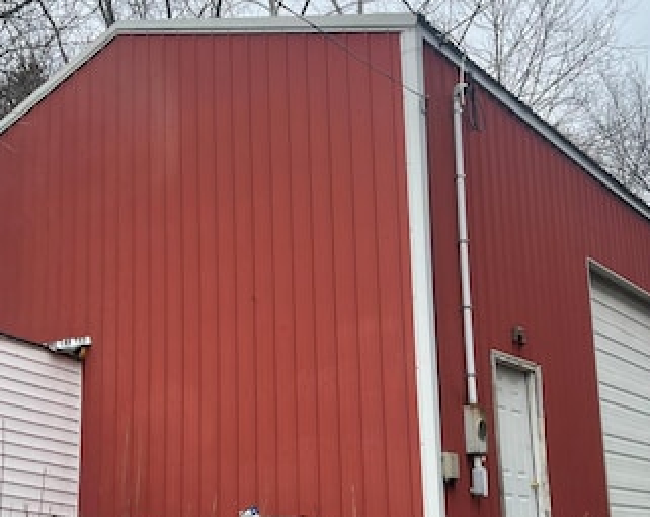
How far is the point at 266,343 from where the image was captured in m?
7.88

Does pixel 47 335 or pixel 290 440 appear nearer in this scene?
pixel 290 440

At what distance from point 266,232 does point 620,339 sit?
5104 millimetres

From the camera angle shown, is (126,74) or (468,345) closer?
(468,345)

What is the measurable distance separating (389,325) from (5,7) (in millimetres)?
10452

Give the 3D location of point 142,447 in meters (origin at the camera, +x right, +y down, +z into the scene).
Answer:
(-1.56, 1.61, 8.19)

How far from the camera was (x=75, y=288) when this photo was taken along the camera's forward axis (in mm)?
8966

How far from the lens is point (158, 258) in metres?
8.59

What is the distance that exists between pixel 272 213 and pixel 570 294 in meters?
3.58

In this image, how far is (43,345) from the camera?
8.42 metres

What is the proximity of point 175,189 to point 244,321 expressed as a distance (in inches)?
58.1

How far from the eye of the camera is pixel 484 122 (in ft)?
29.8

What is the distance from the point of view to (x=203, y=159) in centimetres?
864

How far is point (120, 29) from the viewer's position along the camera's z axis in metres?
9.44

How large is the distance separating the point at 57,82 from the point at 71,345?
2.83m

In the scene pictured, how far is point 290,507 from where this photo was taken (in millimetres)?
7395

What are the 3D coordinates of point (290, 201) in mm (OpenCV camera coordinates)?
(-291, -464, 8157)

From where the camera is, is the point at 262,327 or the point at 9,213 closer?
the point at 262,327

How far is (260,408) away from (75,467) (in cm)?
194

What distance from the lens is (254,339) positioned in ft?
26.0

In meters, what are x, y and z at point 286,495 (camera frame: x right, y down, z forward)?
(-0.29, 1.83, 7.44)
